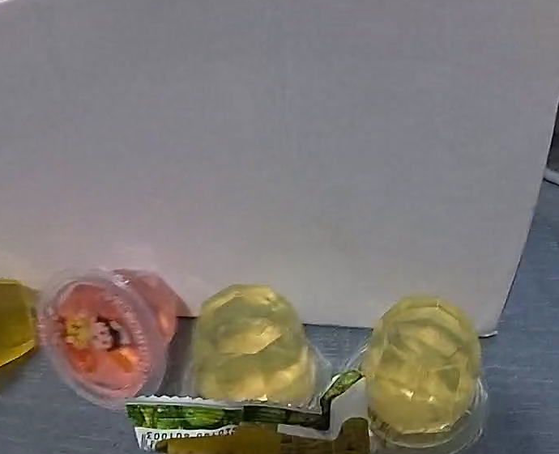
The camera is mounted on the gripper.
- z offset the spot at pixel (161, 231) from the spot at pixel (14, 26): 3.8 cm.
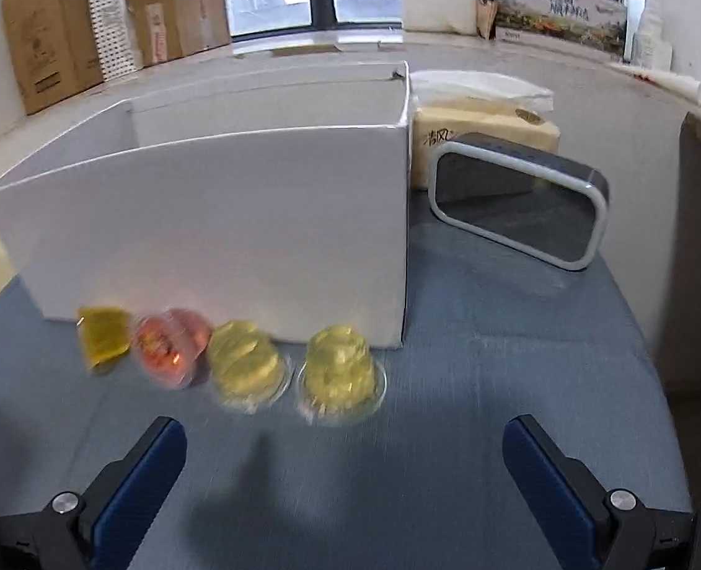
- z offset the spot at pixel (576, 99) from the spot at pixel (398, 518): 26.8 cm.
